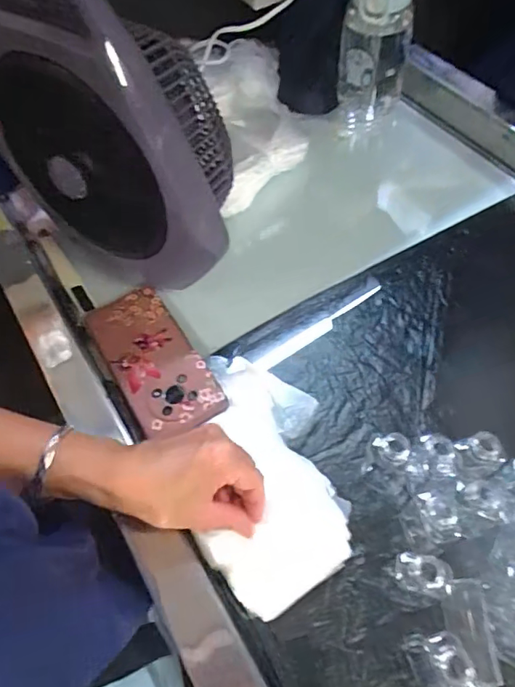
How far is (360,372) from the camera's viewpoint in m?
0.479

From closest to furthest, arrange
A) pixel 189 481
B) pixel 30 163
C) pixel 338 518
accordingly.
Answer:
pixel 189 481
pixel 338 518
pixel 30 163

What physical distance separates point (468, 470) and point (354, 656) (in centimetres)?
15.6

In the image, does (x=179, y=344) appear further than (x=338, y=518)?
Yes

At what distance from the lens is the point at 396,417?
45.8 centimetres

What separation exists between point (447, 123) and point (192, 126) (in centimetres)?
39.6

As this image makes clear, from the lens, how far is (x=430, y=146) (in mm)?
674

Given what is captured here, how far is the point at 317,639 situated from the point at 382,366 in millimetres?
232

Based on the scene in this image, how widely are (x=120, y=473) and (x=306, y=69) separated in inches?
21.90

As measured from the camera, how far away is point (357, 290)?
1.714ft

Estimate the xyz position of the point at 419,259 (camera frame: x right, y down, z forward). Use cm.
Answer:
(17.3, -9.0, 54.1)

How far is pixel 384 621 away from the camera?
37.9 centimetres

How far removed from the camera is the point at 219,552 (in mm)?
382

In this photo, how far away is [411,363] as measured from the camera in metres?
0.483

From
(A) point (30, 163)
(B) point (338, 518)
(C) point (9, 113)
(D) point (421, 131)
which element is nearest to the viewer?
(B) point (338, 518)

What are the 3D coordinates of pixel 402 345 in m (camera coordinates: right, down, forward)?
(0.139, 0.002, 0.491)

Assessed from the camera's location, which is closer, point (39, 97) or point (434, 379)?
point (39, 97)

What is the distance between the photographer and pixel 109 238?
0.497 m

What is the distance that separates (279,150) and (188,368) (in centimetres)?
27.9

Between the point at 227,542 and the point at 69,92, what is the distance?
0.362 meters

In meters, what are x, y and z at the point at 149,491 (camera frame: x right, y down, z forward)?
(-0.072, 0.098, 0.341)

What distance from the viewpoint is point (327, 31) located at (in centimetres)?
62.3

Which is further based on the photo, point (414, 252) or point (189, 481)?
point (414, 252)
